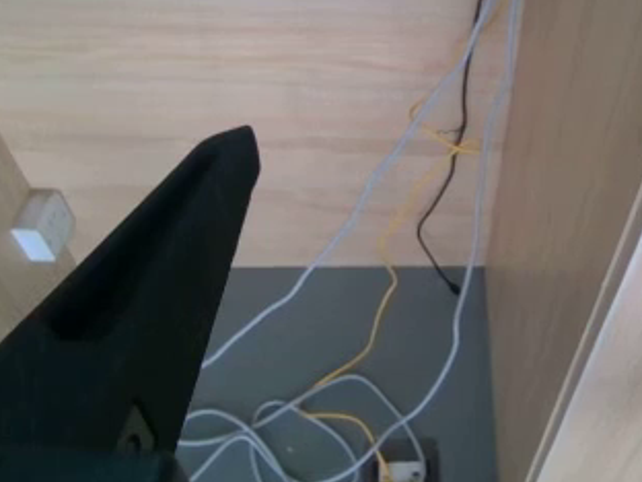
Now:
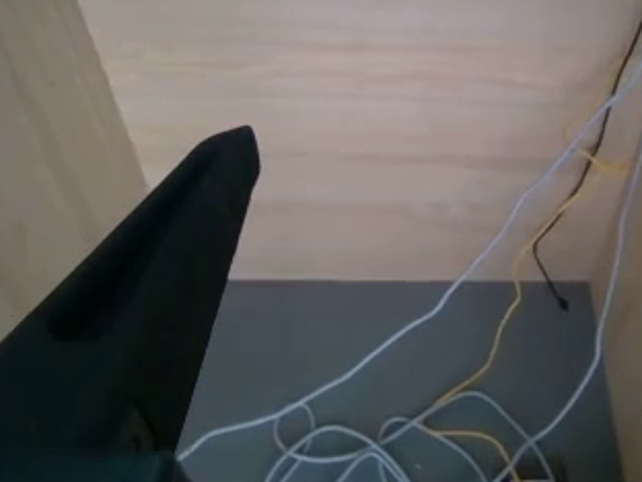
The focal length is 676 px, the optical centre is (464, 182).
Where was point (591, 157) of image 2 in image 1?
[450, 138]
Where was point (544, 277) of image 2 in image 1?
[430, 261]
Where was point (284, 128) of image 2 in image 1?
[149, 113]
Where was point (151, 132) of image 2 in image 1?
[13, 117]
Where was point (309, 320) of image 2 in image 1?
hidden
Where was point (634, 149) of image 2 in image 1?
[500, 130]
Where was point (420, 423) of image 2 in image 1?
[296, 406]
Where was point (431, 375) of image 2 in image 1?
[312, 359]
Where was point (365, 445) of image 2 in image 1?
[237, 429]
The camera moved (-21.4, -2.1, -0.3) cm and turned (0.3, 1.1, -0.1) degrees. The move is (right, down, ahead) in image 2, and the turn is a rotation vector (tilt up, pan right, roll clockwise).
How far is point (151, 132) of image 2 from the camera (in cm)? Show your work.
Same point in image 1: (13, 117)
Lens distortion: small
Corrected for the turn = (13, 117) rotated by (-0.3, -1.1, 0.1) degrees = (-6, 119)
Disparity in x = -6 - 151 = -157 px
Pixels from centre = -6 - 464 = -470 px
Depth = (focal length × move right - pixels from centre × move ahead) / disparity = (676 × (-21.4) - (-470) × (-0.3)) / (-157) = (-14466.4 - 141) / (-157) = -14607.4 / (-157) = 93.0 cm
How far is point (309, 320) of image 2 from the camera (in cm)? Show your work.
Same point in image 1: hidden, so can't triangulate
Estimated depth ≈ 113.6 cm
